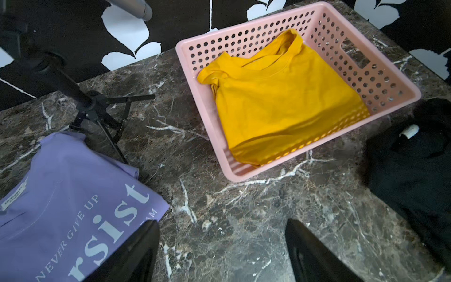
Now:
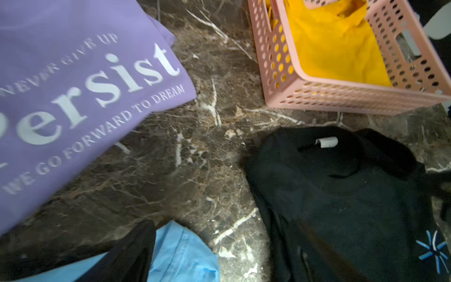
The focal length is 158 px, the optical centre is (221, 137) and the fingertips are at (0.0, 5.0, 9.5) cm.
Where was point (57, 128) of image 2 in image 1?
out of view
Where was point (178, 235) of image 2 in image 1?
out of view
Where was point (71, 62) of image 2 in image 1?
[72, 235]
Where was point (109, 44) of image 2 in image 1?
[93, 206]
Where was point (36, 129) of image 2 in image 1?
out of view
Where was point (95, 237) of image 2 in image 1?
out of view
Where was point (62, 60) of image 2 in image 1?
[67, 236]
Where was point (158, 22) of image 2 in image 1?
[123, 164]
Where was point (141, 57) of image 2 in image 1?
[118, 202]
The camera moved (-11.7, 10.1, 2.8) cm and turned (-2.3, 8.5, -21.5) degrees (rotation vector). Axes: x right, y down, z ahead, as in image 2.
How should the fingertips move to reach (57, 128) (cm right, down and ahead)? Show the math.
Same point in image 1: out of view, so can't triangulate
Estimated depth ≈ 14.1 cm
Right of the camera = (x - centre x) × depth / focal length = (57 - 221) × 14.1 / 158 = -14.6 cm
Down from the camera = (y - centre y) × depth / focal length = (128 - 137) × 14.1 / 158 = -0.8 cm
From the fingertips = (right, down, depth) - fingertips = (-14.6, -0.8, 14.1) - (0.0, 5.0, 9.5) = (-14.6, -5.8, 4.6) cm
Between the fingers? no
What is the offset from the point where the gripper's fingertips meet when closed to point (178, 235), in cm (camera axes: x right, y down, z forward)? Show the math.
Same point in image 1: out of view, so can't triangulate
Estimated depth ≈ 15.5 cm
Right of the camera ≈ -4.2 cm
Down from the camera ≈ 9.0 cm
From the fingertips = (right, down, depth) - fingertips = (-4.2, 9.0, 15.5) - (0.0, 5.0, 9.5) = (-4.2, 4.0, 6.0) cm
Between the fingers? no
